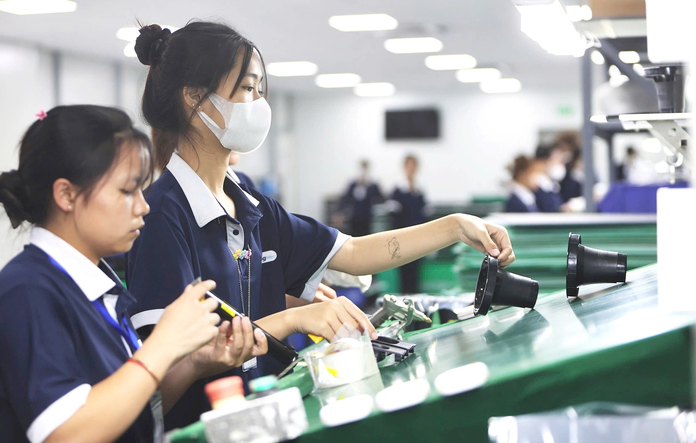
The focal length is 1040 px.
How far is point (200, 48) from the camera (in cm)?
239.5
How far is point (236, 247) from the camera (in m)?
2.446
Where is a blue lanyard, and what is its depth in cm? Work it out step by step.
Location: (108, 317)
Edges: (46, 254), (139, 347)
Apparent size = sqrt((139 - 46)^2 + (347 - 254)^2) = 132 px
True size: about 26.1 cm
Distance = focal length * true size / apparent size = 1040 * 26.1 / 132 = 205.6 cm
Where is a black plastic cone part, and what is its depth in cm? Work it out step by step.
Location: (591, 266)
Edges: (567, 264), (625, 268)
Apparent size = sqrt((625 - 567)^2 + (268 - 264)^2) = 58 px
True size: about 13.2 cm
Distance = focal length * true size / apparent size = 1040 * 13.2 / 58 = 236.7 cm
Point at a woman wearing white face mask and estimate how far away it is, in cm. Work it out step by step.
Location: (246, 219)
Edges: (135, 46), (371, 333)
Apparent size = sqrt((371 - 135)^2 + (333 - 46)^2) = 372 px
True size: about 87.4 cm
Distance = focal length * true size / apparent size = 1040 * 87.4 / 372 = 244.3 cm
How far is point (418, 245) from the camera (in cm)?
266.5
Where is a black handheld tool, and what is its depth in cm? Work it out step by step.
Location: (273, 342)
Edges: (192, 282), (294, 360)
Apparent size = sqrt((294 - 192)^2 + (360 - 282)^2) = 128 px
True size: about 25.7 cm
Distance = focal length * true size / apparent size = 1040 * 25.7 / 128 = 208.8 cm
